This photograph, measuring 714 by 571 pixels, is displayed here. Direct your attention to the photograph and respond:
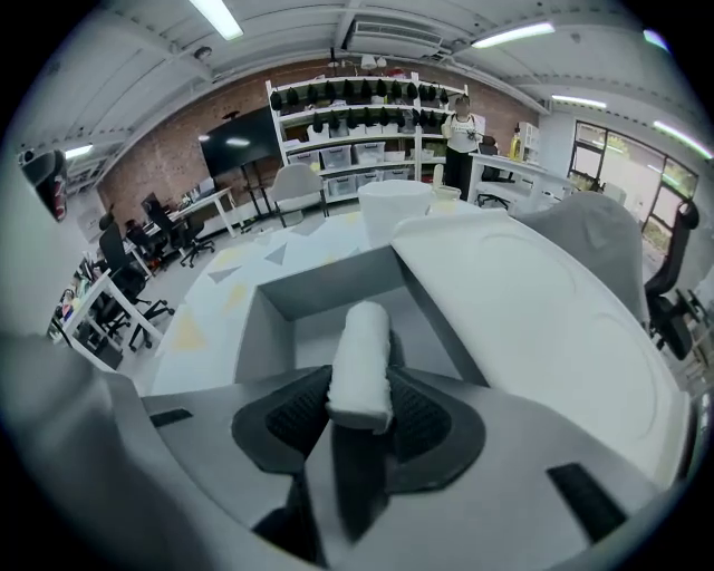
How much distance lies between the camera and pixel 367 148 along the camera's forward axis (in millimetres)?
2072

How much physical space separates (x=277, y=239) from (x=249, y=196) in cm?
316.1

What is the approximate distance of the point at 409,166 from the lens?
248.6 centimetres

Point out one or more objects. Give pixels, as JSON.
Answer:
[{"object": "lid", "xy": [524, 291]}, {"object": "white roll", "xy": [360, 358]}, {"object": "box", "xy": [325, 289]}]

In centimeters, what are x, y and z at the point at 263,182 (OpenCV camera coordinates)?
(-161.4, -171.1, 235.7)

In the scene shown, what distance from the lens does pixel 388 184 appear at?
0.777 ft

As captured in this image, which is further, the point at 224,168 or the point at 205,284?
the point at 224,168

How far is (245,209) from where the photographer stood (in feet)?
8.461

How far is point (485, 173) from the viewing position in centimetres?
204.6

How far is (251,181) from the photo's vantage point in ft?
7.486

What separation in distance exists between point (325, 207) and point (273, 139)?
5.104 ft

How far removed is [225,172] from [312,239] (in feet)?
9.890

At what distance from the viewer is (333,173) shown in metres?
2.330

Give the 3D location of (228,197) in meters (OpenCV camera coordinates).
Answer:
(-2.330, -1.523, 2.340)

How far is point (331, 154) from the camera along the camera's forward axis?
2026 millimetres

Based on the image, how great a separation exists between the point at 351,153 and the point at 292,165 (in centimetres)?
151.4

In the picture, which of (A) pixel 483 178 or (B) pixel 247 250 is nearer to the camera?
(B) pixel 247 250

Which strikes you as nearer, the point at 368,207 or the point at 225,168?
the point at 368,207
